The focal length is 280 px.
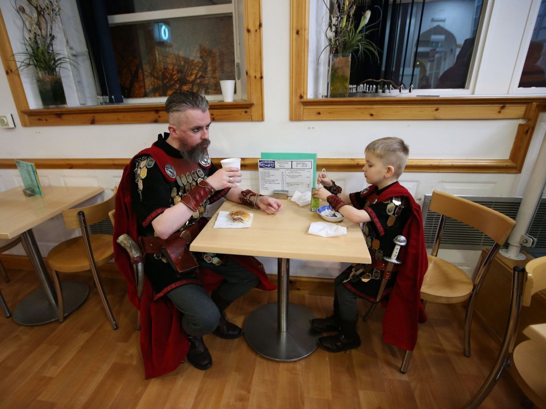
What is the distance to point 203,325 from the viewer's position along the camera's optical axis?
1282 mm

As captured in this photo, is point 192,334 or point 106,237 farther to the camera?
point 106,237

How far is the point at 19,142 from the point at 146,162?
1.45m

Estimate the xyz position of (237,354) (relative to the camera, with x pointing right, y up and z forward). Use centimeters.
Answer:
(-20, -84, 153)

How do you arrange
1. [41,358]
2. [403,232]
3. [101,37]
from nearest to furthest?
[403,232]
[41,358]
[101,37]

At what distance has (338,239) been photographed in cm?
111

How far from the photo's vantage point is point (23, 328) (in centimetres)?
169

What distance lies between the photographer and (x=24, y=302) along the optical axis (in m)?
1.89

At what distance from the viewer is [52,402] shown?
1.28 m

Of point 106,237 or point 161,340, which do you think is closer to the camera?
point 161,340

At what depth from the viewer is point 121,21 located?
5.91ft

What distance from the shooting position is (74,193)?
179 cm

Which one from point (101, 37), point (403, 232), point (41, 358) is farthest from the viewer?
point (101, 37)

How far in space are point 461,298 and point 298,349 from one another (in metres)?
0.86

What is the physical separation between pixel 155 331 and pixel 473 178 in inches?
75.9

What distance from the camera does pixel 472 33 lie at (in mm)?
1587

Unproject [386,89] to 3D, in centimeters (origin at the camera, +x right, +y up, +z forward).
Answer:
(69, 70, 169)

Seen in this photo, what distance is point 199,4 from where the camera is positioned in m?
1.71

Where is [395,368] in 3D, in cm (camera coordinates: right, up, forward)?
(64, -86, 145)

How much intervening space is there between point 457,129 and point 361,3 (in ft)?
2.96

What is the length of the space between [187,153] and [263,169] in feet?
1.45

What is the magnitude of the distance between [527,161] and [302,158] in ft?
4.18
